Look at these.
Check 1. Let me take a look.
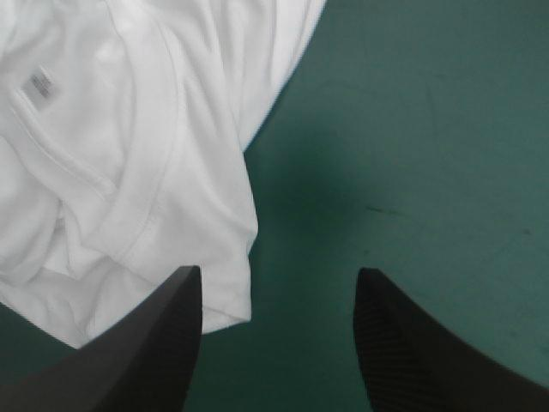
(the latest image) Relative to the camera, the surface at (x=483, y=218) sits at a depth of 22.8 cm.
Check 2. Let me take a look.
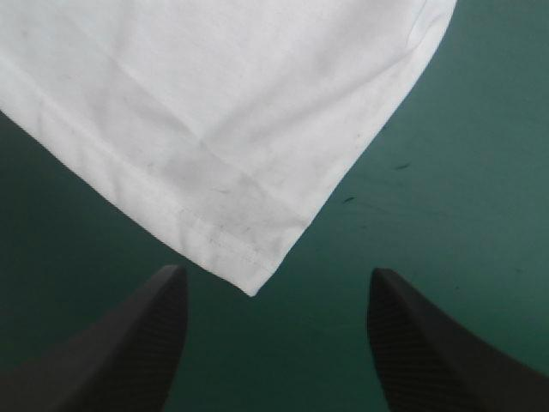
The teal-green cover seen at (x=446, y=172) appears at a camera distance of 21.9 cm.
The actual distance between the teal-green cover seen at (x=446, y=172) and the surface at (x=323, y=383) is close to 13.4 cm.
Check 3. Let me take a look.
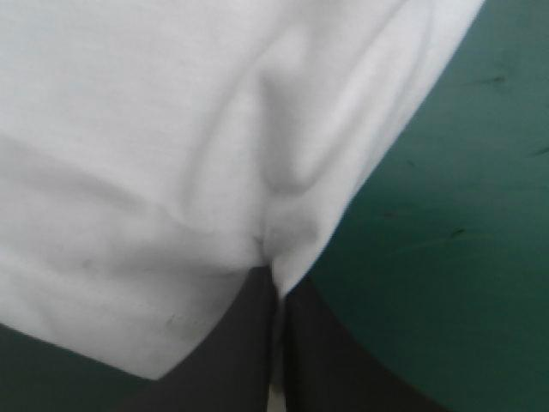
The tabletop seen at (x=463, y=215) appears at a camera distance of 11.2 cm.
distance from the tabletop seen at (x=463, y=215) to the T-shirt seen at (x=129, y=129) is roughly 8.9 cm
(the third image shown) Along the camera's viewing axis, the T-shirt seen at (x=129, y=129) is 10.9 cm out.
